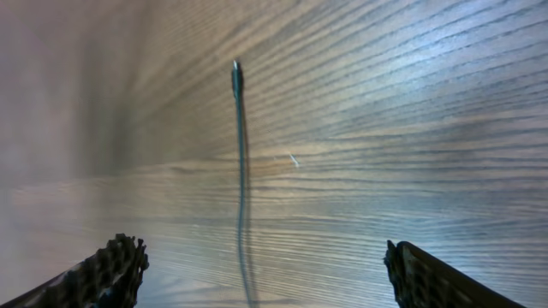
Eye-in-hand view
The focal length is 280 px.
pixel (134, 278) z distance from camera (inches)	3
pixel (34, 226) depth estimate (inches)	26
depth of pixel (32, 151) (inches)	23
